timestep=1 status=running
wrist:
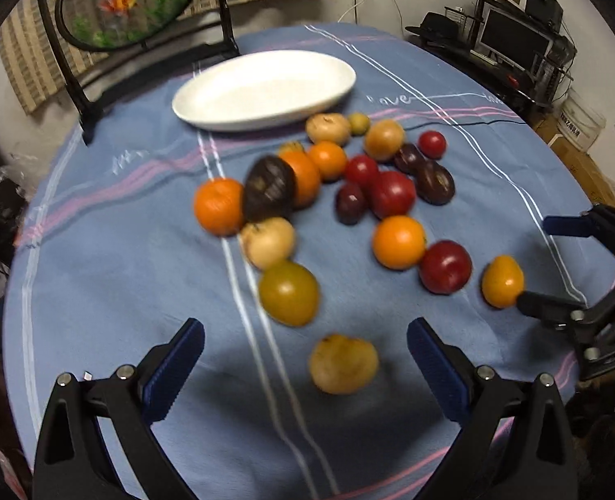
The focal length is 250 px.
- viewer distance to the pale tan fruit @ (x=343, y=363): 12 cm.
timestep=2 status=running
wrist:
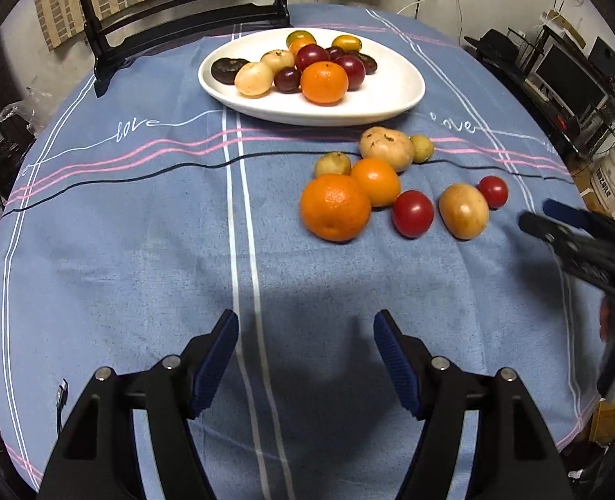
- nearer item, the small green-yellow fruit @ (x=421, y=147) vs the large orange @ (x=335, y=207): The large orange.
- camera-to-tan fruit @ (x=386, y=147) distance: 18 cm.
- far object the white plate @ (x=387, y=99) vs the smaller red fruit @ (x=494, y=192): The white plate.
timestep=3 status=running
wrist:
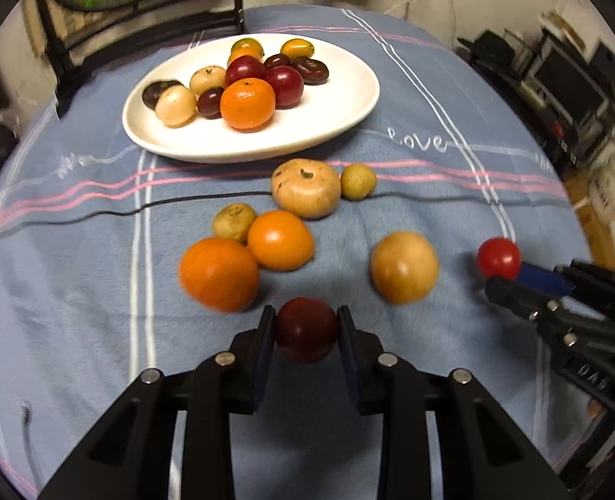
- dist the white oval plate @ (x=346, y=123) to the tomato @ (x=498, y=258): 14 cm.
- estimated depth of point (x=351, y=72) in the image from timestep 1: 28 cm.
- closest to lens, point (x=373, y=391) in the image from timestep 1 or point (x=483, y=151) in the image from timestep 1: Point (x=373, y=391) in the image from timestep 1.
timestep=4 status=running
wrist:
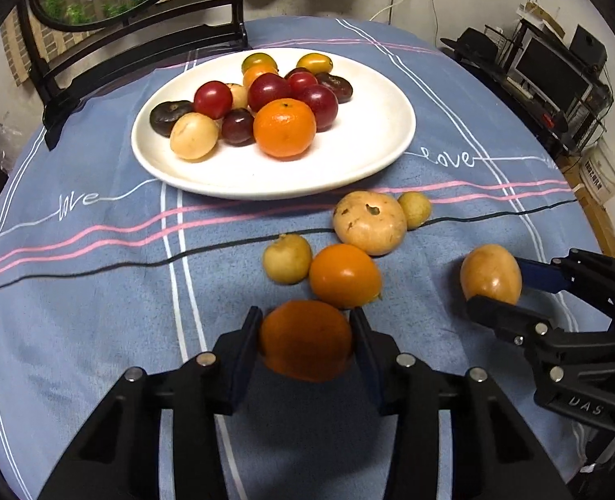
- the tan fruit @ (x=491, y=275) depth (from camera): 11 cm.
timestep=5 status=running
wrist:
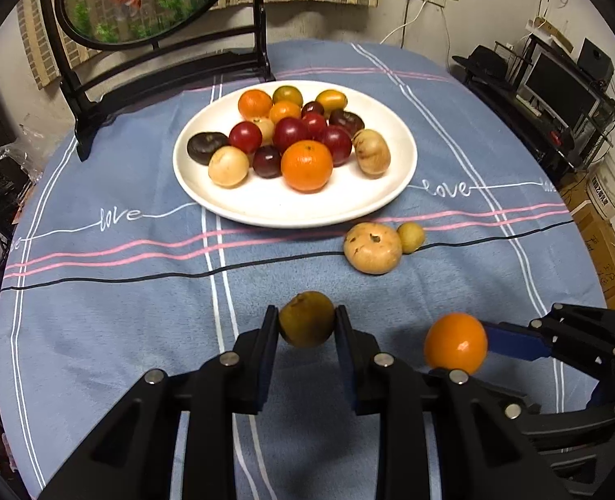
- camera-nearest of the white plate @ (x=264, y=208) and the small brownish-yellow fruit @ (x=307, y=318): The small brownish-yellow fruit.
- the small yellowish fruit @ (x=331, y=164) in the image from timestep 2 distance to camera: 17 cm.
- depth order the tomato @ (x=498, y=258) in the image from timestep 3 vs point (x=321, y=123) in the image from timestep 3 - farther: Point (x=321, y=123) in the image from timestep 3.
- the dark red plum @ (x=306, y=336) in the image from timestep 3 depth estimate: 10 cm.
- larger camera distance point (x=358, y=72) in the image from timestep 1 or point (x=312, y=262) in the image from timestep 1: Point (x=358, y=72) in the image from timestep 1.
